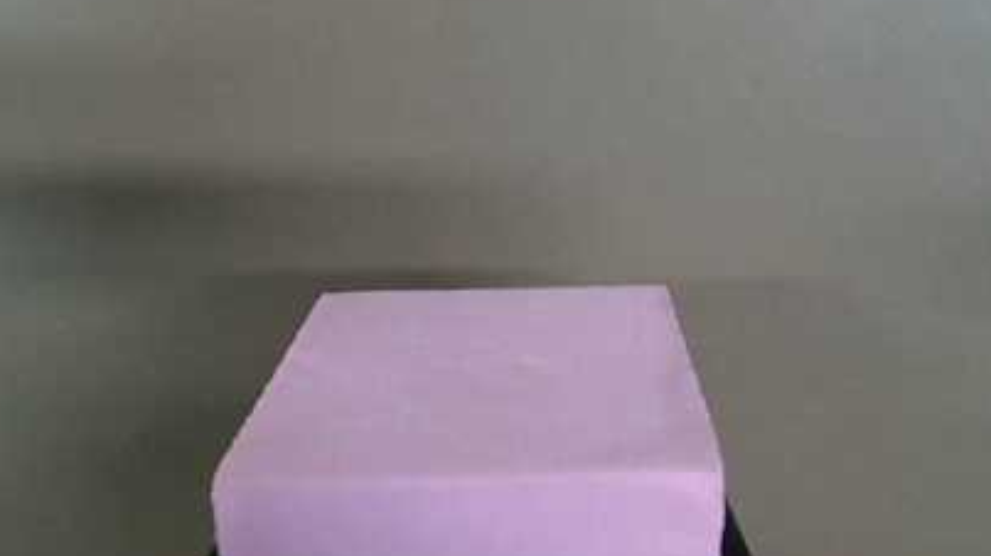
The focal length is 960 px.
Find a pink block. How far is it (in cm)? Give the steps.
Position in the image: (468, 483)
Opposite edges: (215, 517), (721, 517)
Size in the image = 721 - 215 = 506 px
Physical size ≈ 6.0 cm
Distance = focal length · physical size / size in the image = 960 · 6.0 / 506 = 11.4 cm
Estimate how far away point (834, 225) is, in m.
0.242
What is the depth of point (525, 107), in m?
0.243
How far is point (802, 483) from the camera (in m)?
0.248
